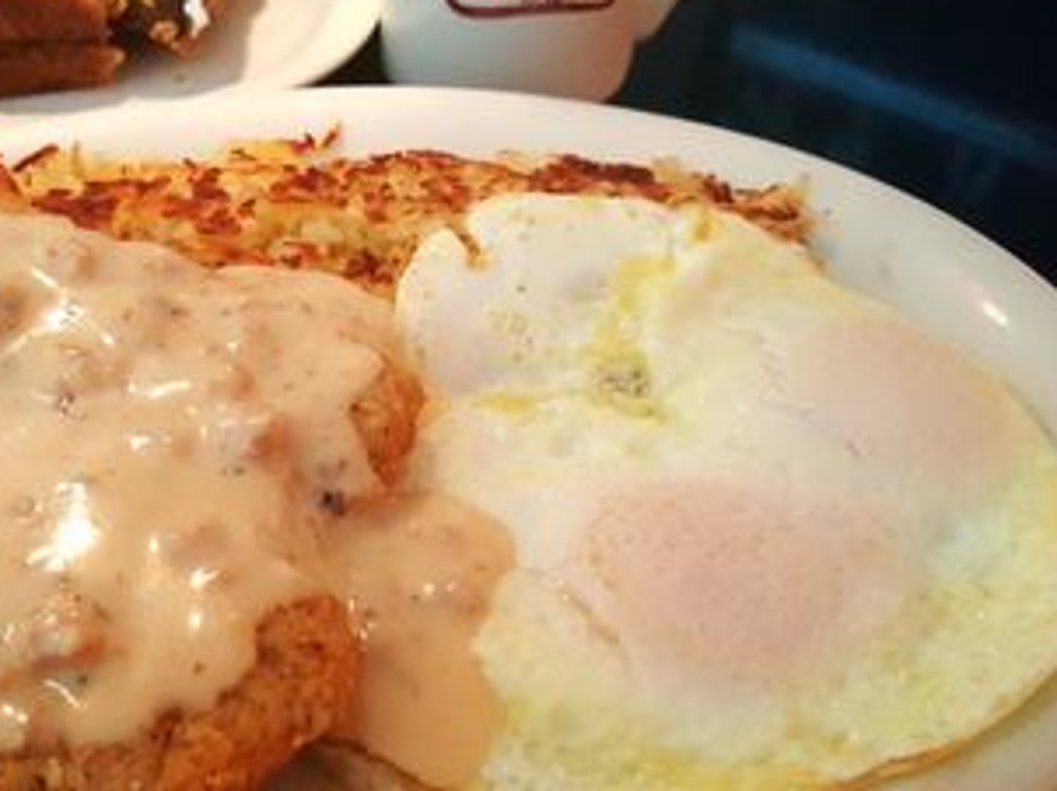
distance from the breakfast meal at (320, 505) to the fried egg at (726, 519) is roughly 7.7 centimetres
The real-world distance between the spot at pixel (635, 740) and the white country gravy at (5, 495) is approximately 12.2 centimetres.
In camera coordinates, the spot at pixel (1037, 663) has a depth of 45.2 centimetres.
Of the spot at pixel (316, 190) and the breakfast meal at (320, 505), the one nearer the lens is the breakfast meal at (320, 505).
